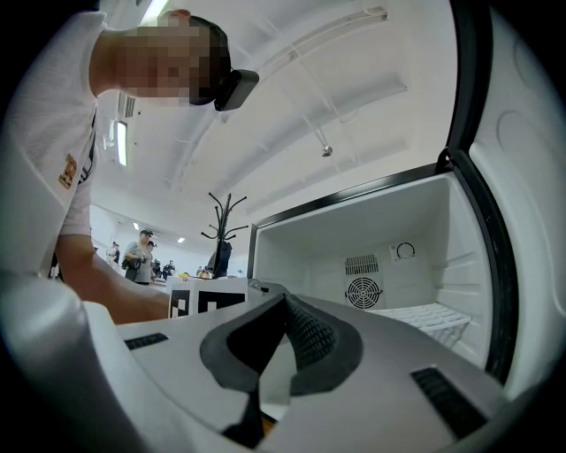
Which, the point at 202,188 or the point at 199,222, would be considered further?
the point at 199,222

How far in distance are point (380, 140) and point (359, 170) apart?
1111 millimetres

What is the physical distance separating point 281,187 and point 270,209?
4.540ft

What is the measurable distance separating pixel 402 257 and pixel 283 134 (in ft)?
11.383

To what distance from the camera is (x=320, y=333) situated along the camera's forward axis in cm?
6.2

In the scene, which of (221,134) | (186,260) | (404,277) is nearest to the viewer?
(404,277)

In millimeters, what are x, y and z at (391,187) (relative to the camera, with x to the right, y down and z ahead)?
(175, -64, 178)

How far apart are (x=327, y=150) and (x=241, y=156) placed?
2355mm

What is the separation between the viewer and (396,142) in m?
2.597

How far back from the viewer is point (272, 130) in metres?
2.767

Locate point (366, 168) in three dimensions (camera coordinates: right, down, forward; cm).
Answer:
(255.2, -178.7, 355.0)

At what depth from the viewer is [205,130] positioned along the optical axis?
2400mm

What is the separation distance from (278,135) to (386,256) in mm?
3483

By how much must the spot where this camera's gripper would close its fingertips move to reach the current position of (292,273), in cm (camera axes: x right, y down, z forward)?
(3.6, 11.1, 33.8)

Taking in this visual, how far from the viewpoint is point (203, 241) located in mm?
5972

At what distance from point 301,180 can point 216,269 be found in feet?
12.806

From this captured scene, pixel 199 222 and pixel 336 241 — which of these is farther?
pixel 199 222

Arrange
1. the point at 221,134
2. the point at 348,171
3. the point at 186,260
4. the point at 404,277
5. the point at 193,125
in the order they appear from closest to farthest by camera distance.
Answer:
the point at 404,277, the point at 193,125, the point at 221,134, the point at 348,171, the point at 186,260

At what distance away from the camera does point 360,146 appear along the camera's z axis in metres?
2.950

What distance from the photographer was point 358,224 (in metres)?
0.277

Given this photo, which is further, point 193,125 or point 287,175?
point 287,175

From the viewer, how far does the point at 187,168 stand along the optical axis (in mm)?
3327

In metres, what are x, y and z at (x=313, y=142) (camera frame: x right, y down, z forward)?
(0.749, -2.137, 3.010)

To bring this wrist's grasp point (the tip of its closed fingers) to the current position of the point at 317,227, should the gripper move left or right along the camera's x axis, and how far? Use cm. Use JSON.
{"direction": "right", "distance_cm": 8.8}

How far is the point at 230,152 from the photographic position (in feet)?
10.667

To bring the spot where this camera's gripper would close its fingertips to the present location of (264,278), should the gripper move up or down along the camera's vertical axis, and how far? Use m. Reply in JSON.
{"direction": "down", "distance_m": 0.096}

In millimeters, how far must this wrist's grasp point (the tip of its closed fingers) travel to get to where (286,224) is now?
221
